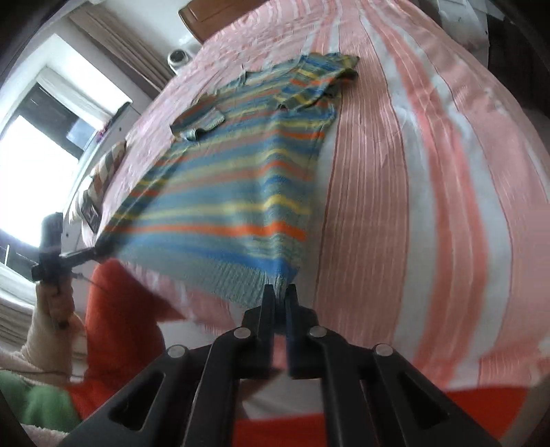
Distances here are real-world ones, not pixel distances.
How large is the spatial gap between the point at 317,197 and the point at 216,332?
0.606ft

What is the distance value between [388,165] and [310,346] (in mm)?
194

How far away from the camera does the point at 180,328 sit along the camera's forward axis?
238 millimetres

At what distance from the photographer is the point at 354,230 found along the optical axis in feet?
0.61

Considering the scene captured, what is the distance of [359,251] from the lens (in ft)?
0.58

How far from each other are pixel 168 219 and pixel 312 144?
8.95 inches

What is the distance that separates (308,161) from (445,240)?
0.17 metres

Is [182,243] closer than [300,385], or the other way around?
[300,385]

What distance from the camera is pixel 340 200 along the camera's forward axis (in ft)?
0.66

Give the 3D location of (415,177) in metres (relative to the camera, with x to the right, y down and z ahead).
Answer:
(0.138, -0.058, 0.174)

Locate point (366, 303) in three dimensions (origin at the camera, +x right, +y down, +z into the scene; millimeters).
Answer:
(75, 58, 159)

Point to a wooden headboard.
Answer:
(213, 13)

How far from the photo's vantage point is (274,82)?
0.35 metres

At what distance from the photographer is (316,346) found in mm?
73

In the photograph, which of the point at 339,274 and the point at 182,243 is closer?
the point at 339,274

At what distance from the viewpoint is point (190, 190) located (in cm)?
29.2

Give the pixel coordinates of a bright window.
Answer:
[31, 154]

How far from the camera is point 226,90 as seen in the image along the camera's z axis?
1.437 ft

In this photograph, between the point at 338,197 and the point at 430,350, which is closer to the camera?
the point at 430,350
